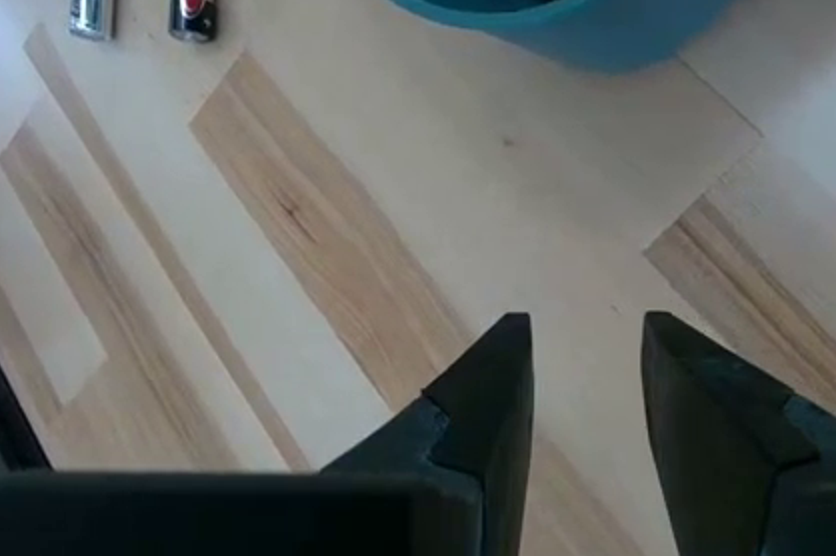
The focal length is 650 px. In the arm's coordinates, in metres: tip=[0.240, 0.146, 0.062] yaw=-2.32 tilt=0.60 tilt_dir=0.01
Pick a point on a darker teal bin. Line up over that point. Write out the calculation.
Darker teal bin: at (559, 29)
Where the gripper would land: (668, 320)
Error right in the image ≈ -0.003 m
Error up in the image ≈ 0.055 m
Image right, in the arm's axes = (cos(yaw), sin(yaw)) = (cos(-2.32), sin(-2.32)) = (-0.681, -0.732)
Image up, in the arm's axes = (-sin(yaw), cos(yaw)) = (0.732, -0.681)
Move = error right * image right + error up * image up = -0.003 * (-0.681, -0.732) + 0.055 * (0.732, -0.681) = (0.042, -0.035) m
Goal = tip + move = (0.240, 0.146) + (0.042, -0.035) = (0.282, 0.111) m
Distance to move = sqrt(0.042^2 + (-0.035)^2) = 0.055 m
Lined up already (within 0.02 m)? 0.055 >= 0.02, so no
